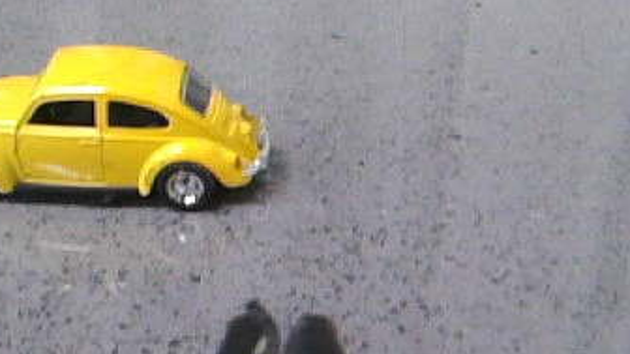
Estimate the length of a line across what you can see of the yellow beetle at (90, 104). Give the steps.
True size ≈ 4.6 cm
Edge pixels: (88, 186), (92, 46)
Apparent size = √((92 - 88)² + (186 - 46)²) = 140 px
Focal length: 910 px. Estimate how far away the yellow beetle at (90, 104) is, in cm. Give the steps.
Distance from the camera = focal length · true size / apparent size = 910 · 4.6 / 140 = 29.9 cm
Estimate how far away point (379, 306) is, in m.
0.250
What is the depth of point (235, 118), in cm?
29.9
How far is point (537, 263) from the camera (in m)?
0.271
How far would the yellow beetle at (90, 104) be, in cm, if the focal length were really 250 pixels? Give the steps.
Distance from the camera = focal length · true size / apparent size = 250 · 4.6 / 140 = 8.2 cm
